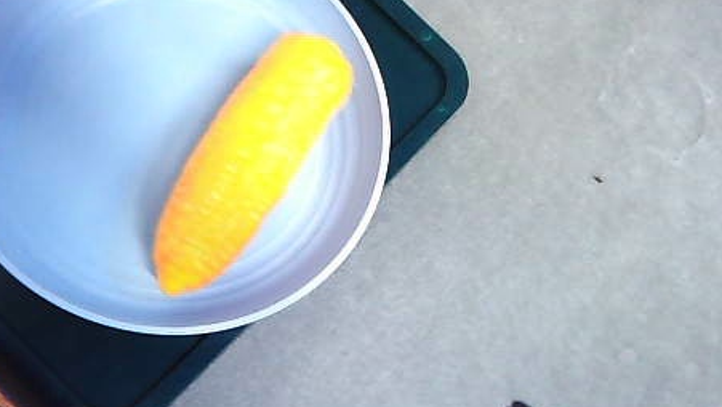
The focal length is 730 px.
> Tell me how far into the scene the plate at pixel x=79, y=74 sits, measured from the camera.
About 0.361 m from the camera.
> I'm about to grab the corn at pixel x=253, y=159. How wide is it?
The corn at pixel x=253, y=159: about 0.046 m.
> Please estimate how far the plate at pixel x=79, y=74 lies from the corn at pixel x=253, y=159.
0.110 m or so.
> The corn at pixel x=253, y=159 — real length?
Probably 0.138 m.
